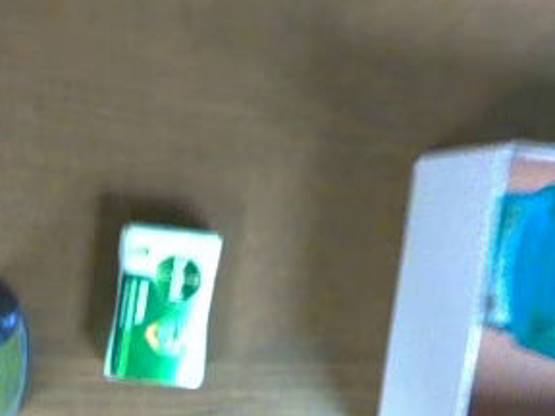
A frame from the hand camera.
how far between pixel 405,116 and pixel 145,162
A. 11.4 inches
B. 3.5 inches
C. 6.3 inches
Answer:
C. 6.3 inches
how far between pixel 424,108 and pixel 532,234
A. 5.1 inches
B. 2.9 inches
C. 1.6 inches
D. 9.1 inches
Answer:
A. 5.1 inches
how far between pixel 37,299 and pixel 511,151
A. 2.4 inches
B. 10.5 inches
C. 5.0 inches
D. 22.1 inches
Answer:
B. 10.5 inches
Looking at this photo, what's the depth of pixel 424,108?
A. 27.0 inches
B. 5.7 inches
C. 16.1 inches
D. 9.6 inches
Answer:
C. 16.1 inches
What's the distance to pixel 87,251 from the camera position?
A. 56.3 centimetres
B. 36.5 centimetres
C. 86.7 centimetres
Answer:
B. 36.5 centimetres
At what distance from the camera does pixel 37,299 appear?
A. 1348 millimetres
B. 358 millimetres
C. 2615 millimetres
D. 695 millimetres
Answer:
B. 358 millimetres
